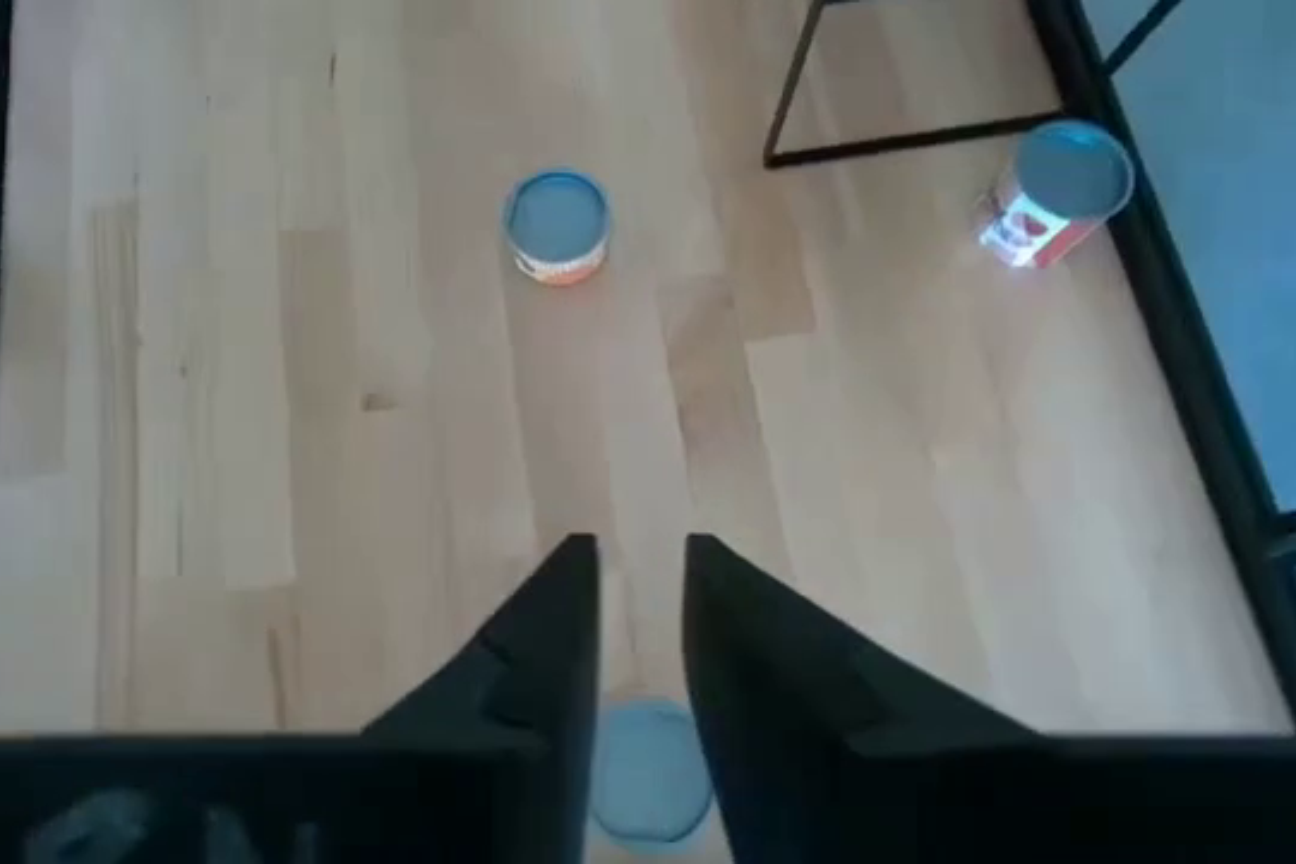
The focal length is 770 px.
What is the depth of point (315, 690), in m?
0.43
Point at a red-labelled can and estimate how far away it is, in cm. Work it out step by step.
Location: (1064, 188)
Edge pixels: (1018, 153), (1086, 235)
Span in pixels = sqrt((1086 - 1018)**2 + (235 - 153)**2) = 107 px
Real span ~ 5.9 cm
Distance from the camera = focal length * real span / span in pixels = 770 * 5.9 / 107 = 42.5 cm
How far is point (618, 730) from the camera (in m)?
0.38
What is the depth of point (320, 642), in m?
0.44
